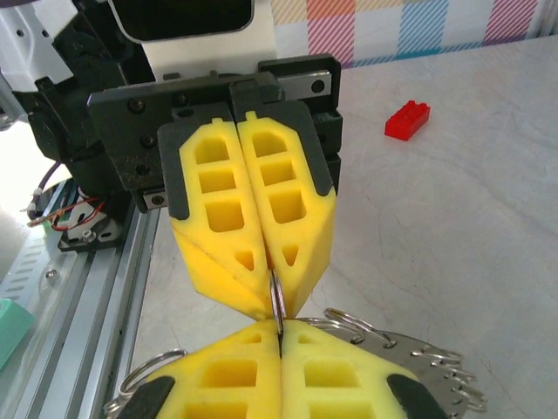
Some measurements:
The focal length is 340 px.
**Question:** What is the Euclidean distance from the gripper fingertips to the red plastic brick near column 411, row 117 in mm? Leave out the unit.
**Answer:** 411

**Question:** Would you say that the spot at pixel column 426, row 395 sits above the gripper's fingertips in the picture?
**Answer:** no

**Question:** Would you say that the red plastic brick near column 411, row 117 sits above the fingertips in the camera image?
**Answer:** yes

